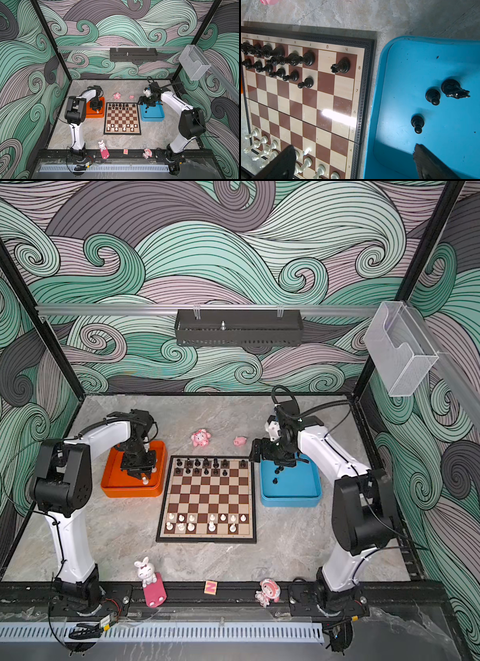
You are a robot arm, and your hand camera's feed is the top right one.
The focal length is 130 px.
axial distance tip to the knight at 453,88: 53 millimetres
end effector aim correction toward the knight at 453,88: right by 104 millimetres; up by 17 millimetres
